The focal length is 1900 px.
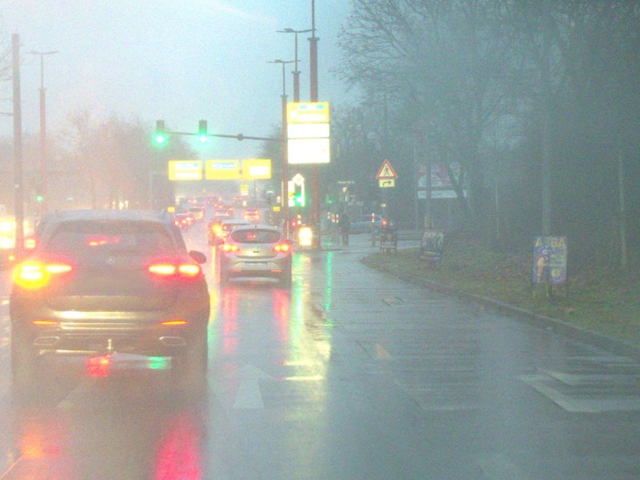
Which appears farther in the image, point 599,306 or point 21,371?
point 599,306

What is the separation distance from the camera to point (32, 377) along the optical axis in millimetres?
16790

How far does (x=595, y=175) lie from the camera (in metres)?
50.6

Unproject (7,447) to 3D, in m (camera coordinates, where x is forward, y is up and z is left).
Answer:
(16.59, -1.81, 2.74)

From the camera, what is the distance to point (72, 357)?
16.9 metres

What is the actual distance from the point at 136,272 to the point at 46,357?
3.60 ft

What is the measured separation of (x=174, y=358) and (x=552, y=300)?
17.6 m

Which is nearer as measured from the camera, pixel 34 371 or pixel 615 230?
pixel 34 371

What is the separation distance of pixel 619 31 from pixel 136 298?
958 inches

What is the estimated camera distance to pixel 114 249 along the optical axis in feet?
55.6

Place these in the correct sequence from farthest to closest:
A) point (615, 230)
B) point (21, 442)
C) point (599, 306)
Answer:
point (615, 230)
point (599, 306)
point (21, 442)

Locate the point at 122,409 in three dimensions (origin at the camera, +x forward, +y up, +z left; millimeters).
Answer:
(16899, -1506, 1758)

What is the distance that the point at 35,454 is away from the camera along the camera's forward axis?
660 inches

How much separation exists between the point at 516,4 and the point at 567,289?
577 inches

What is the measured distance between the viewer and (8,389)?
16721 mm

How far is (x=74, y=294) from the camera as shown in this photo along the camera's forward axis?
16.9 m

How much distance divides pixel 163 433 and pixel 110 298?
50.4 inches

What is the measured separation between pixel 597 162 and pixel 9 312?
35.0 meters

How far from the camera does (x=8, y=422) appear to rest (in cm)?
1675

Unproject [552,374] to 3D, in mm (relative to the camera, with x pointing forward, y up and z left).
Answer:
(33910, -2388, -4126)

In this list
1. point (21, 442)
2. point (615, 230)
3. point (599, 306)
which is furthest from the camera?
point (615, 230)

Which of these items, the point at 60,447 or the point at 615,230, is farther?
the point at 615,230

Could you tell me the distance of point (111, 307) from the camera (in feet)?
55.6
